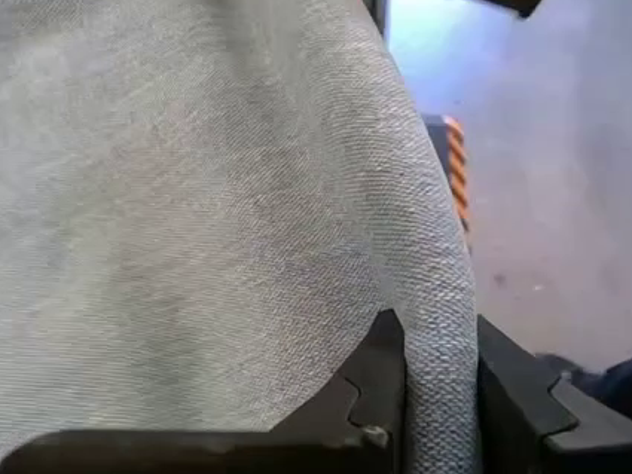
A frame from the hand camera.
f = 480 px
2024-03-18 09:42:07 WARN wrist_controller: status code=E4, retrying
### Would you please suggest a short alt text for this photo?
Close-up of grey fabric in a gripper

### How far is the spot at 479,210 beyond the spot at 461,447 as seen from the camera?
1.158 meters

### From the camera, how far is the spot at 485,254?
1.192 meters

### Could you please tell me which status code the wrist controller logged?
The wrist controller logged status code E4.

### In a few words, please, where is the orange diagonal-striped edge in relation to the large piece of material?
Just to its right, in the background

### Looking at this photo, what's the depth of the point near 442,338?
0.083 meters

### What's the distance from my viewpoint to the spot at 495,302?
1.151 meters

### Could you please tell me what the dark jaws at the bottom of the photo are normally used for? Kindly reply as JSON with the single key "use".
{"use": "gripping and holding objects"}

